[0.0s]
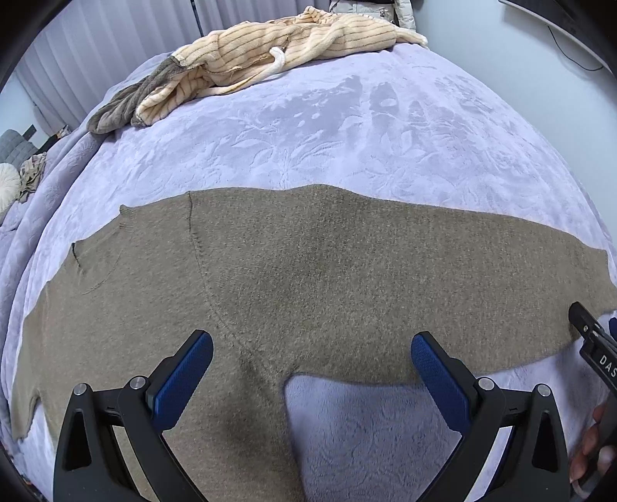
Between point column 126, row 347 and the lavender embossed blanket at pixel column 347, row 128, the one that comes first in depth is point column 126, row 347.
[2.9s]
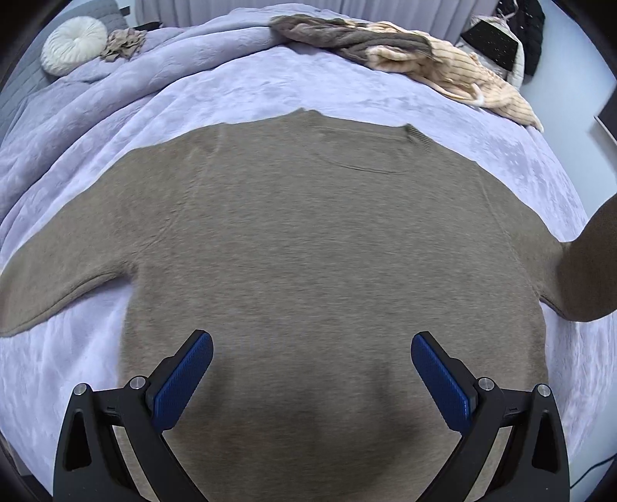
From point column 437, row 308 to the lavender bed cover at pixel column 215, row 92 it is 39cm.
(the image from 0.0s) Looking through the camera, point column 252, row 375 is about 14cm away.
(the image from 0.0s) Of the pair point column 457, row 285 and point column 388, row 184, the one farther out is point column 388, row 184.
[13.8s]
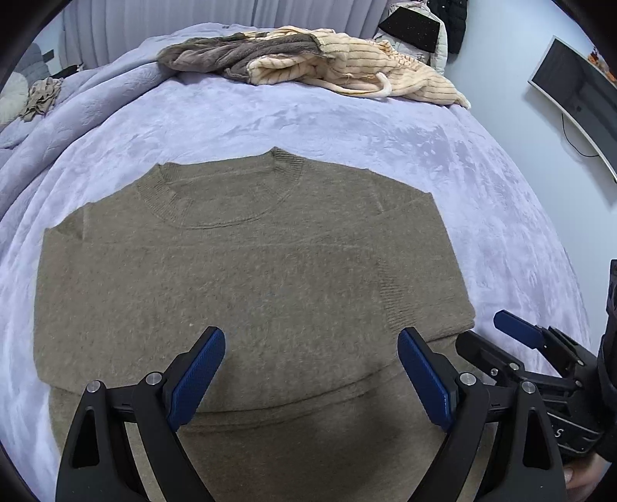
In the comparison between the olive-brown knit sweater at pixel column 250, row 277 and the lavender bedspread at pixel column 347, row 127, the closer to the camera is the olive-brown knit sweater.
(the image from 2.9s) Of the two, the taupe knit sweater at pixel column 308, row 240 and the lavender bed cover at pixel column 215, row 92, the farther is the lavender bed cover.
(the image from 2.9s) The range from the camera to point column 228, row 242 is 17cm.
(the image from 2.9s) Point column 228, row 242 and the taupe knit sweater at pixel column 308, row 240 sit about 6cm from each other.
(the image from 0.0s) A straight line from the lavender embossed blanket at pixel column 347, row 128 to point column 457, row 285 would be 20cm long.
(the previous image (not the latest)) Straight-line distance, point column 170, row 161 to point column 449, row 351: 31cm.
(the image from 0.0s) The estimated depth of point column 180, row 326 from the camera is 16cm.
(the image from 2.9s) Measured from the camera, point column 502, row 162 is 28cm away.
